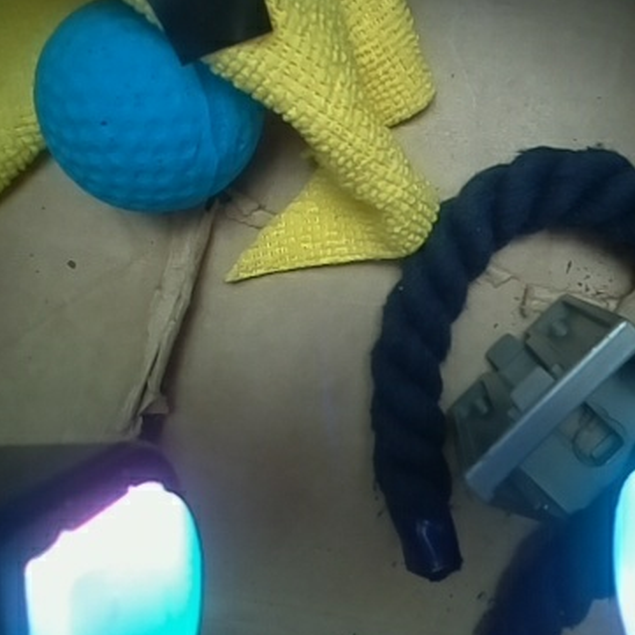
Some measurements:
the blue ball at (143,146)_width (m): 0.041
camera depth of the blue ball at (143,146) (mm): 104
